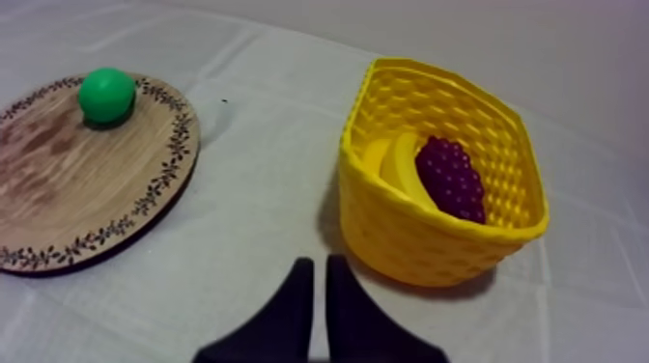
Question: How far away does the smooth yellow banana located at (391,159) sit from the point where this was shot? In cm, please. A rough figure will do. Digits only.
Answer: 38

Question: What depth would a depth sensor at the camera report for the surface at (251,34)? In cm, please. A rough figure will do. Digits only.
Answer: 57

Question: What is the distance between the surface at (251,34) and the lattice-walled yellow basket located at (426,241), measured point to point? In cm, please. A rough figure will do. Digits only.
Answer: 47

Question: What's the camera's distance to the lattice-walled yellow basket located at (426,241)? In cm, please. A rough figure will do. Digits only.
Answer: 25

Question: Of the surface at (388,146) and the surface at (506,25), which lies nearer to the camera?
Answer: surface at (388,146)

